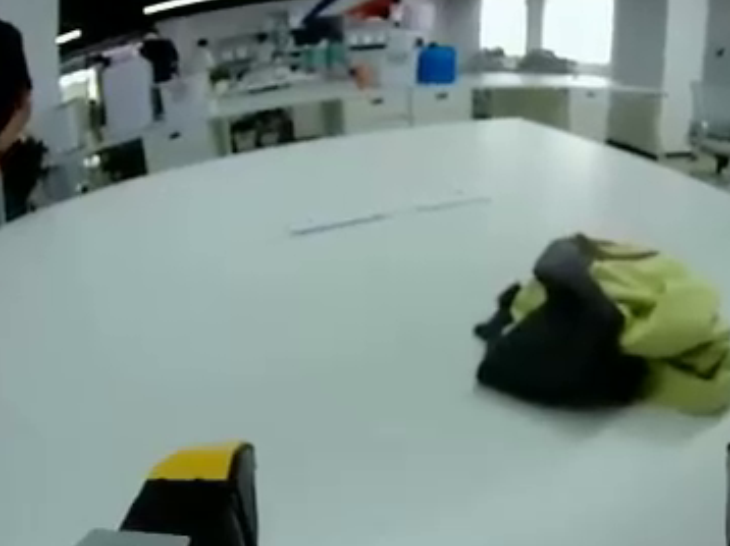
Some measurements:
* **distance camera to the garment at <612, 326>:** 9.7 inches.
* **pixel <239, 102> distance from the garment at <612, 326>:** 108.3 inches.
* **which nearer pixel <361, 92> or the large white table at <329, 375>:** The large white table at <329, 375>.
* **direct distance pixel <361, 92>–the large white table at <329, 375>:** 89.5 inches.
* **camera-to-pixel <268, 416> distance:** 11.6 inches.
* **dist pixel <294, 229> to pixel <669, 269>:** 17.9 inches.
